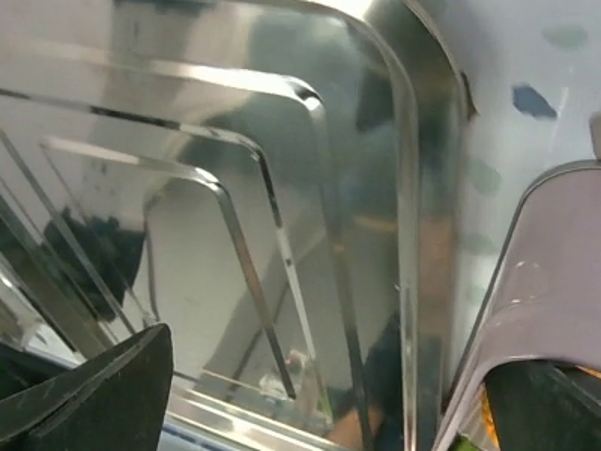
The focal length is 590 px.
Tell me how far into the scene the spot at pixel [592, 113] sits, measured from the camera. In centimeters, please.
13.1 centimeters
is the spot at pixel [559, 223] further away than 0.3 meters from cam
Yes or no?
no
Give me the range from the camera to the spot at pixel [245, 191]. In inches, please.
8.2 inches
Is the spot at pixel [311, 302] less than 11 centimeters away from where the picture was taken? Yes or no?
no
